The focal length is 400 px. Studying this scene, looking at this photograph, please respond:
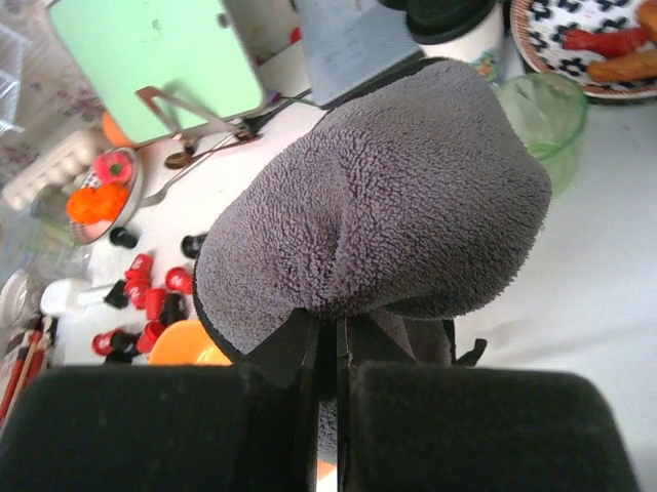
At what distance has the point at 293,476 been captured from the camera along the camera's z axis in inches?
2.40

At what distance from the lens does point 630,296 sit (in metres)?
0.306

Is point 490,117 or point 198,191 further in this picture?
point 198,191

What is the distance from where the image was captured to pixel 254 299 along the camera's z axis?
0.119m

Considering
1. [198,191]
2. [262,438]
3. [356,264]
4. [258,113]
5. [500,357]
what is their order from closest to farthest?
[262,438]
[356,264]
[500,357]
[258,113]
[198,191]

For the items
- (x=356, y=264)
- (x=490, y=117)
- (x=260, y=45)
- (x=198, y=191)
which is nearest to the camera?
(x=356, y=264)

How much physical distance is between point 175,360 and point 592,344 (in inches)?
17.38

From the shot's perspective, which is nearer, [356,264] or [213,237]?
[356,264]

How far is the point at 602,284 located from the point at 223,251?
31.7cm

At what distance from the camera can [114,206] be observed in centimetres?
70.8

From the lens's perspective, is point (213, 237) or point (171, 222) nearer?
point (213, 237)

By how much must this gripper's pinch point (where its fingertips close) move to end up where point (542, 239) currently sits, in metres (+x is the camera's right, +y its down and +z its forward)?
(0.192, -0.026, 0.205)

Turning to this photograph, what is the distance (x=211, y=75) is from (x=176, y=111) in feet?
0.345

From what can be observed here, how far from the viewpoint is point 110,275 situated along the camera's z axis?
714 millimetres

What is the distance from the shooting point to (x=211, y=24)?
0.514m

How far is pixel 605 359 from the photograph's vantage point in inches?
11.82

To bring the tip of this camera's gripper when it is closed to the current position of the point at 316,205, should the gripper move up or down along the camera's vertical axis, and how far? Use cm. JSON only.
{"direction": "up", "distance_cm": 3.0}

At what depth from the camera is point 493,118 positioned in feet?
0.406

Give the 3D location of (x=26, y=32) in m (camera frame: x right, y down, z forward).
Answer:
(-0.497, -0.353, 0.651)

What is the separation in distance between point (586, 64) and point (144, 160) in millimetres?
735

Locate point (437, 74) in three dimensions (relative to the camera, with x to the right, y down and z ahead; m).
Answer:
(0.034, -0.056, 0.130)

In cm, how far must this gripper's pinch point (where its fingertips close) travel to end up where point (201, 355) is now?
41.8

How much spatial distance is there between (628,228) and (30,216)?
983 millimetres

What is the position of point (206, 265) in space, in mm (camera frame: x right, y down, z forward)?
(-40, 6, 130)

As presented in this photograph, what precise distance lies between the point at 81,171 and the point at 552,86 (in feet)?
2.806

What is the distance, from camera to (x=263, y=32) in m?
0.696

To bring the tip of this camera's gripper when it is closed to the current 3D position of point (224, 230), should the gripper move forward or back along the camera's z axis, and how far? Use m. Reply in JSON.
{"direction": "back", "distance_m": 0.022}
